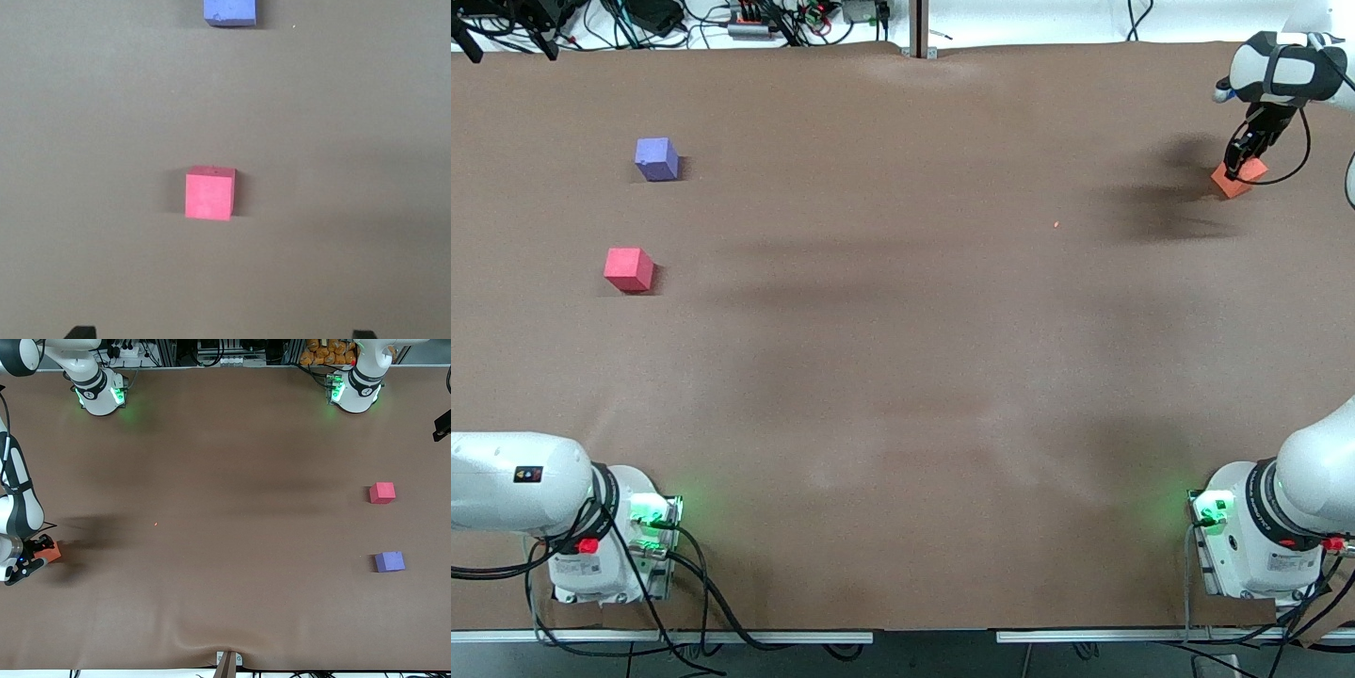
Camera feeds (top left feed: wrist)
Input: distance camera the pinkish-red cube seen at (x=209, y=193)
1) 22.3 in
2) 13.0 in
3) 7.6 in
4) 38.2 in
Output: 1) 22.3 in
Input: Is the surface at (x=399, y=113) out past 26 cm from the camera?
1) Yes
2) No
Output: 1) Yes
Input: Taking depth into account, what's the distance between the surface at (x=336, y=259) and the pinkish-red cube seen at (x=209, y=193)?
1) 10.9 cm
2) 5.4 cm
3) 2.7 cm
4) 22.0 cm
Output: 4) 22.0 cm
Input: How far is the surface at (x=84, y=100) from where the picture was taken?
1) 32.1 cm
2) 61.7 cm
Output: 2) 61.7 cm
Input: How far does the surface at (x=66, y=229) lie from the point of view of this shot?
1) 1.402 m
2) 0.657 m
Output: 2) 0.657 m
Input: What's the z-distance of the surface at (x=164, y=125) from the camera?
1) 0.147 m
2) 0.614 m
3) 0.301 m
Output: 2) 0.614 m
